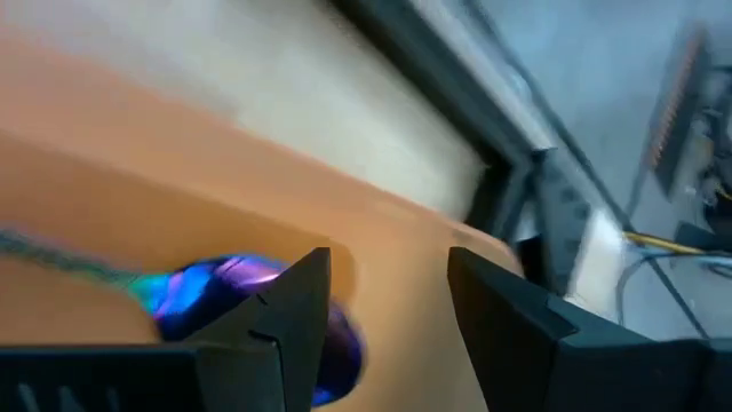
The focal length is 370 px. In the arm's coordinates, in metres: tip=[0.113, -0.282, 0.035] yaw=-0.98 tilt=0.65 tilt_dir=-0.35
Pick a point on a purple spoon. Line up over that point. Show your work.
Purple spoon: at (235, 285)
Going straight down, the gripper lands at: (325, 251)
Offset right in the picture: about -0.038 m
Offset up in the picture: about -0.008 m
Picture right, in the arm's axes = (cos(yaw), sin(yaw)) = (cos(-0.98), sin(-0.98)) = (0.557, -0.830)
Picture up, in the arm's axes = (-sin(yaw), cos(yaw)) = (0.830, 0.557)
Move = offset right * picture right + offset up * picture up = -0.038 * (0.557, -0.830) + (-0.008) * (0.830, 0.557) = (-0.028, 0.027) m
New position = tip + move = (0.113, -0.282) + (-0.028, 0.027) = (0.085, -0.255) m
Distance to move = sqrt((-0.028)^2 + 0.027^2) = 0.039 m
Already lined up (within 0.02 m)? 0.039 >= 0.02, so no
